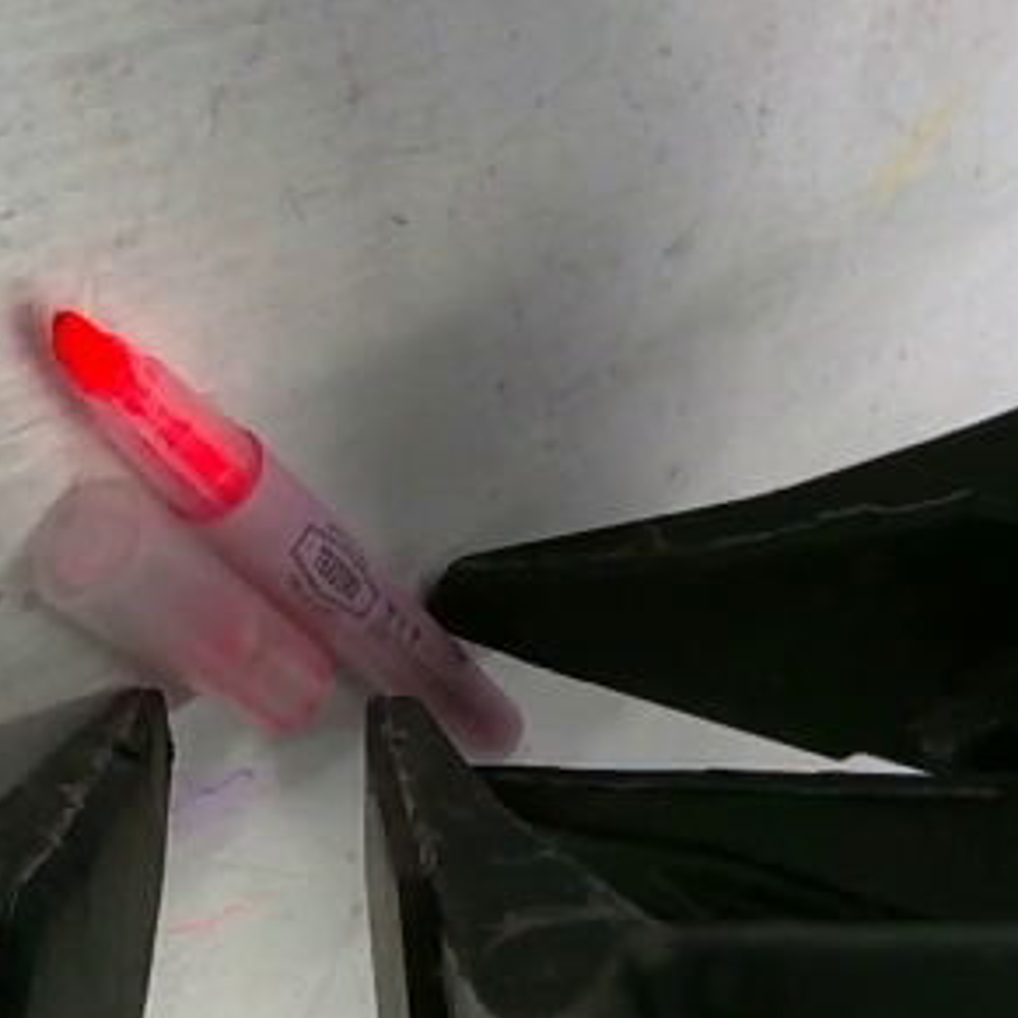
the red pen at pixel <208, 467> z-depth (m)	0.13
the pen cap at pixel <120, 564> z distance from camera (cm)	14
